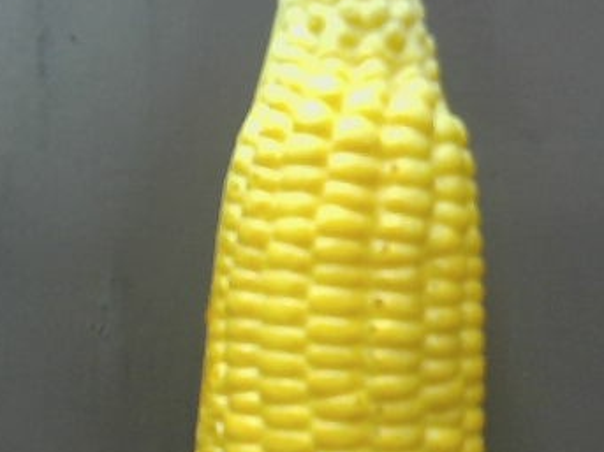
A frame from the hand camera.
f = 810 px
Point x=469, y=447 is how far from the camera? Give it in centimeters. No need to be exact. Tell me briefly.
Approximately 12 centimetres.
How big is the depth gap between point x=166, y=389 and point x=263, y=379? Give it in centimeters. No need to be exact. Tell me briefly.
By about 4 centimetres.
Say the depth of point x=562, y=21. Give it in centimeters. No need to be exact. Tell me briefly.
14 centimetres, roughly.
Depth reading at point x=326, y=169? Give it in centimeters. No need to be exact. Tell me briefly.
About 11 centimetres from the camera.
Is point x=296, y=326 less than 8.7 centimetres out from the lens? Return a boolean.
false
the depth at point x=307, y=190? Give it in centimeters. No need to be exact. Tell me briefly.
Approximately 11 centimetres.
